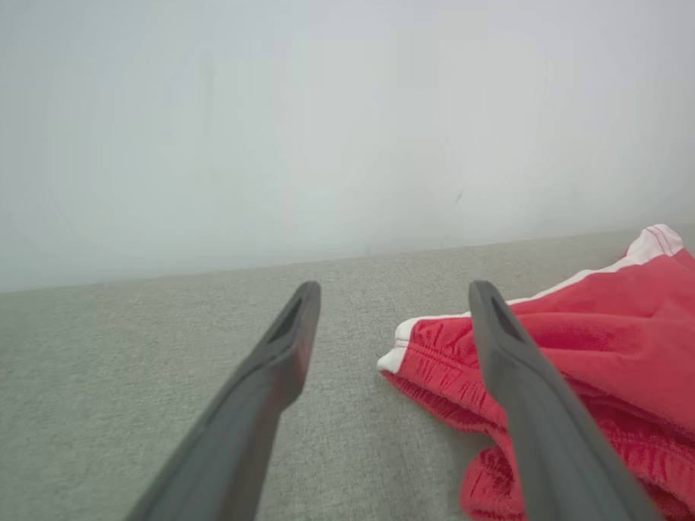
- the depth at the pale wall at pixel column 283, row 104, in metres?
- 0.392 m.
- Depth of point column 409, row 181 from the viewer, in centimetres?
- 44.6 cm.
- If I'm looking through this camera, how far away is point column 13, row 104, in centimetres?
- 36.0 cm.
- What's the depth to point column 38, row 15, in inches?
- 13.2 in.
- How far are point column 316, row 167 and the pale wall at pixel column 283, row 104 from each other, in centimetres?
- 7.1 cm.
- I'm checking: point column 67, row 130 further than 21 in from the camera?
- No.
